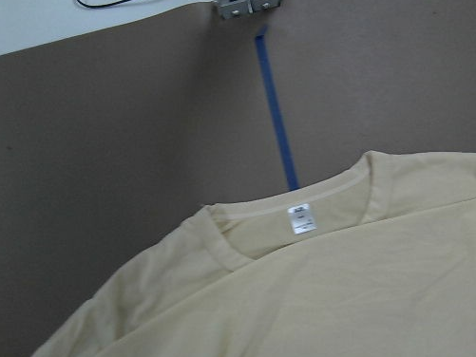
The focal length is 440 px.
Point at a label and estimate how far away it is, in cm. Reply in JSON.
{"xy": [300, 216], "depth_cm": 41.5}
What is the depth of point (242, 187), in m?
0.43
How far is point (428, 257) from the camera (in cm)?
39.6
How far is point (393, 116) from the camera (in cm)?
43.3
